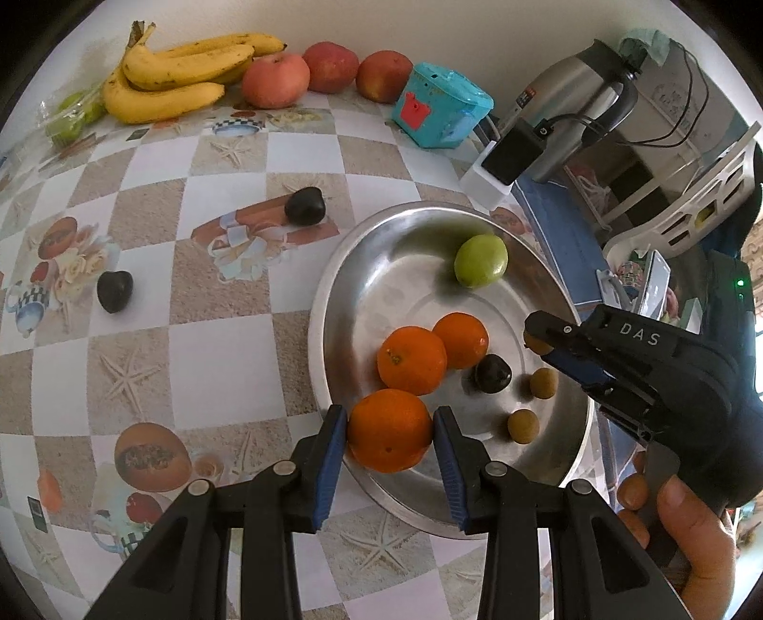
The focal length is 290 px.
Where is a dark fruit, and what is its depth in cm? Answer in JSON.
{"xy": [491, 375], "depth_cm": 18.9}
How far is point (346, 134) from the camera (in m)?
0.241
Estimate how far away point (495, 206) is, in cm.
27.7
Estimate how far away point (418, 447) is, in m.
0.114
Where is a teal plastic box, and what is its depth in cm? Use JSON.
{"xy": [438, 108], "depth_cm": 22.8}
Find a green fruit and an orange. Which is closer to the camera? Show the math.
Green fruit: pixel (480, 263), depth ≈ 20.1 cm
Orange: pixel (390, 425), depth ≈ 11.1 cm
Comparison: 11.1 < 20.1
Closer: orange
